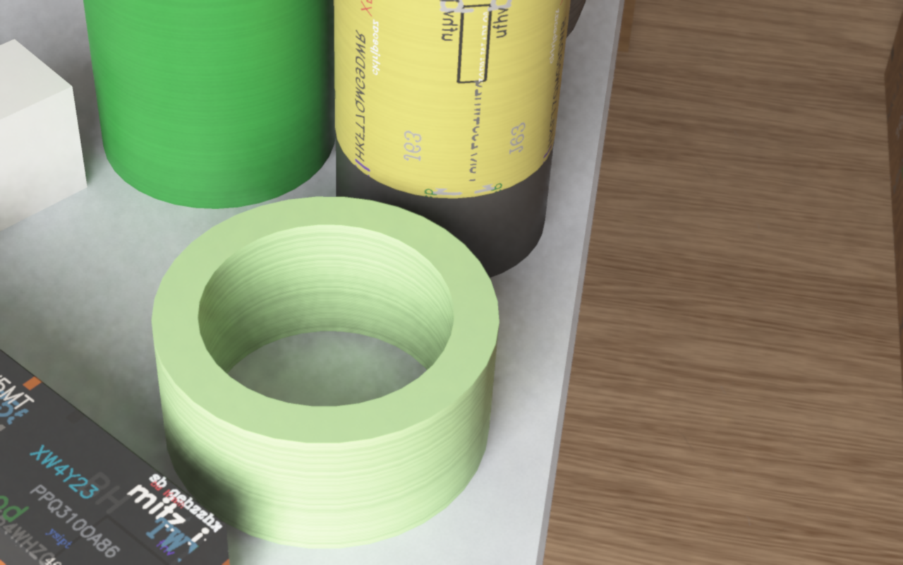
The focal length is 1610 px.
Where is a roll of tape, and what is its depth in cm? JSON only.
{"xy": [326, 449], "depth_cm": 44.4}
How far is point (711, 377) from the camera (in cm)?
135.9
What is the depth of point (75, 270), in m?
0.555
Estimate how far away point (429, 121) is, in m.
0.508
